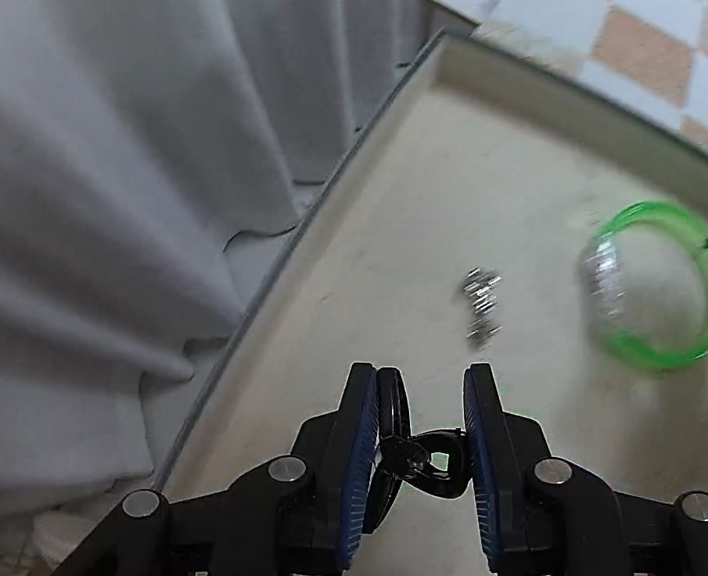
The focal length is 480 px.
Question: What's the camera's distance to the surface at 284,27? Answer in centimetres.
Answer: Roughly 47.3 cm

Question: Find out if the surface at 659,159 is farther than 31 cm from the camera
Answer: No

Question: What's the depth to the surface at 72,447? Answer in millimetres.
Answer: Roughly 534 mm

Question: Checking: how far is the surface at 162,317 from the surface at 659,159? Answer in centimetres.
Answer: Roughly 55.3 cm

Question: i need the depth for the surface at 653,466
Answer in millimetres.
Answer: Roughly 169 mm

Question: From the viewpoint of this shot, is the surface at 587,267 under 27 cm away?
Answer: Yes

